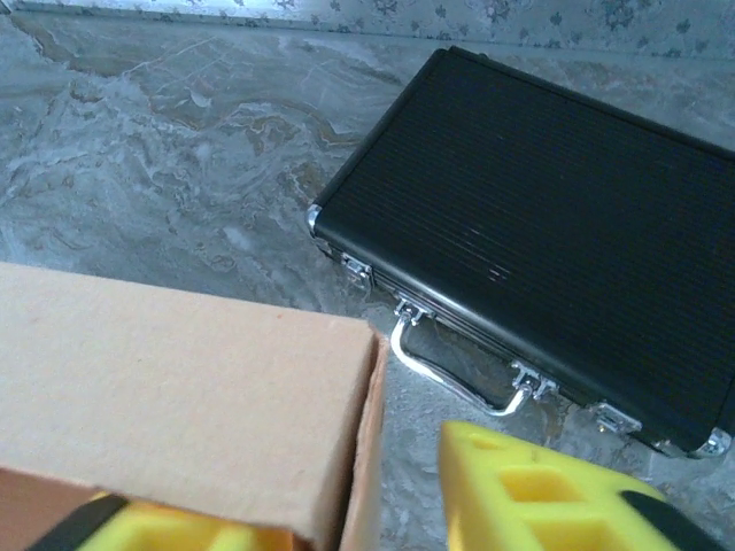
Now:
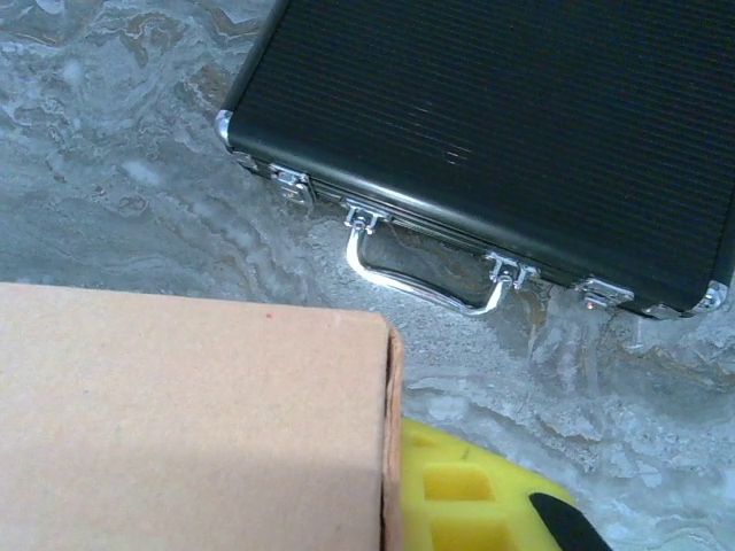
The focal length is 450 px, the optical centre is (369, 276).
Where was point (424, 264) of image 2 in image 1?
[457, 360]
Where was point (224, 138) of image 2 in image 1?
[310, 225]
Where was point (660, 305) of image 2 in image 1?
[667, 442]
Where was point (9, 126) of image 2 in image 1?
[147, 185]
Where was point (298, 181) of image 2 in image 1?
[362, 271]
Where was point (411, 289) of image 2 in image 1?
[441, 380]
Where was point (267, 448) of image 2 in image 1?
moved
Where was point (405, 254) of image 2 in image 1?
[442, 348]
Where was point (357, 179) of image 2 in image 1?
[411, 278]
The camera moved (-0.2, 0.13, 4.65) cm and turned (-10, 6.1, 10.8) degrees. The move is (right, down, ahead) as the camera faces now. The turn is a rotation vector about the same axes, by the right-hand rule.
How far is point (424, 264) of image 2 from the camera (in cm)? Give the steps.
In image 1: (457, 360)
Lens distortion: small
Corrected for the turn = (457, 360) rotated by (10, -6.1, -10.8) degrees = (414, 267)
Shift in x = 414 - 424 = -10 px
Pixels from centre = 414 - 369 = 45 px
Depth = (focal length × move right - pixels from centre × move ahead) / shift = (450 × (-0.2) - 45 × 4.65) / (-10) = (-90 - 209.25) / (-10) = -299.25 / (-10) = 29.9 cm
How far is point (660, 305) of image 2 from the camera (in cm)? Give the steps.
In image 1: (667, 442)
Lens distortion: small
Corrected for the turn = (667, 442) rotated by (10, -6.1, -10.8) degrees = (609, 303)
Shift in x = 609 - 660 = -51 px
Pixels from centre = 609 - 369 = 240 px
Depth = (focal length × move right - pixels from centre × move ahead) / shift = (450 × (-0.2) - 240 × 4.65) / (-51) = (-90 - 1116) / (-51) = -1206 / (-51) = 23.6 cm
